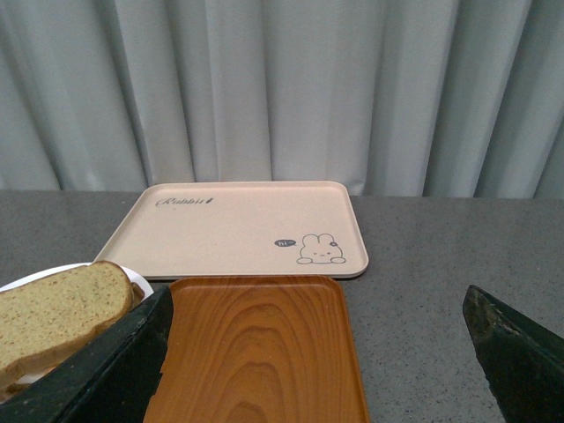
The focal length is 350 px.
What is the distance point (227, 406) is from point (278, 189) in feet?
1.360

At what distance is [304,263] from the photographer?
48.7cm

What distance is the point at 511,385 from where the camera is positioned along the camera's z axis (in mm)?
81

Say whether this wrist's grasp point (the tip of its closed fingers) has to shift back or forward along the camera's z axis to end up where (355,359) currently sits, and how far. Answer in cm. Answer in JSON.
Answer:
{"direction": "forward", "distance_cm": 24.3}

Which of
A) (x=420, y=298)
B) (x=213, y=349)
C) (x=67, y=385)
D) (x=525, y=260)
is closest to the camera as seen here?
(x=67, y=385)

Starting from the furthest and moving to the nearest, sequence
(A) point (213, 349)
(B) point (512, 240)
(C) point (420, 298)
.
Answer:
(B) point (512, 240)
(C) point (420, 298)
(A) point (213, 349)

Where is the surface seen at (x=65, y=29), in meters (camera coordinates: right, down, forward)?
(-0.329, -0.282, 0.526)

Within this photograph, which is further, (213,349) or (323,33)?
(323,33)

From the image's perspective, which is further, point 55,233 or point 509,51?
point 55,233

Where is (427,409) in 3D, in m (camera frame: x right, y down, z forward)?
(0.130, 0.174, 0.312)

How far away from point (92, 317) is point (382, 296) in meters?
0.316

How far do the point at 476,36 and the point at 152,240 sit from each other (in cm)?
58.0

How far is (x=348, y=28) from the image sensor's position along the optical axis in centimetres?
51.7

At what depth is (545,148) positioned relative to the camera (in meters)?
0.591

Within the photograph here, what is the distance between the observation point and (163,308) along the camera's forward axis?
0.092 m

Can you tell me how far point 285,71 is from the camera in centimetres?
55.8

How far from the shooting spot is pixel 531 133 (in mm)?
580

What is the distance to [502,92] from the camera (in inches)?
21.55

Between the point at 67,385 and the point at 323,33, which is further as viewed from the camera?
the point at 323,33

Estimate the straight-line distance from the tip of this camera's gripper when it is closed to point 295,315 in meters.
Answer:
0.316

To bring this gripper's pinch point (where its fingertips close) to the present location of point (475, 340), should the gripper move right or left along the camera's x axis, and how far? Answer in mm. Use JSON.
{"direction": "right", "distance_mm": 44}

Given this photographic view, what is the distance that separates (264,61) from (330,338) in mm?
424

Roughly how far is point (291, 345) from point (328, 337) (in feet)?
0.135

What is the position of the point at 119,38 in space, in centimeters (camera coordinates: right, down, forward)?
(-25.5, -27.7, 54.4)

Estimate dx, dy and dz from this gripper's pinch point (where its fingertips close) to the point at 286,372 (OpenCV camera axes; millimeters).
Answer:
(-4, 131, 242)

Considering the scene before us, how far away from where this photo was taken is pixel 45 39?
21.02 inches

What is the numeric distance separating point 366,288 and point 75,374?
0.409 meters
